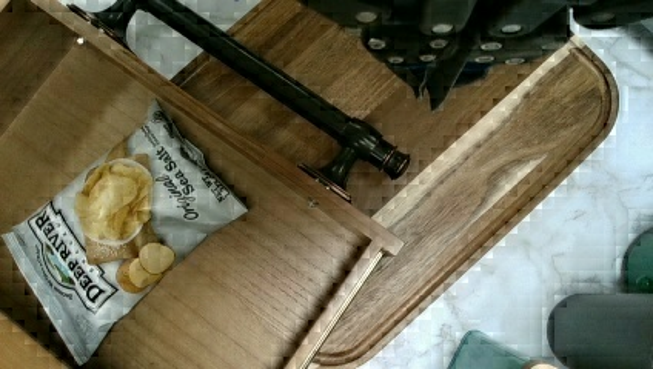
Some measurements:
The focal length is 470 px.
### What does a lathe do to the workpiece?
It spins it against a cutting tool.

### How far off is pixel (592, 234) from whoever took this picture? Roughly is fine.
44 centimeters.

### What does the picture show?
A bag of Deep River chips lies in an open wooden drawer with a dark bar handle, above a wooden board on a pale marbled surface.

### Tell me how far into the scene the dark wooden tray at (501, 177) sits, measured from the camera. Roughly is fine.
43 centimeters.

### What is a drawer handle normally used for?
It is used for pulling a drawer open and pushing it shut.

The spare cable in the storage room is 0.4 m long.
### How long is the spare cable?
The spare cable is 0.4 m long.

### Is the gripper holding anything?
No, the gripper doesn't appear to be holding anything.

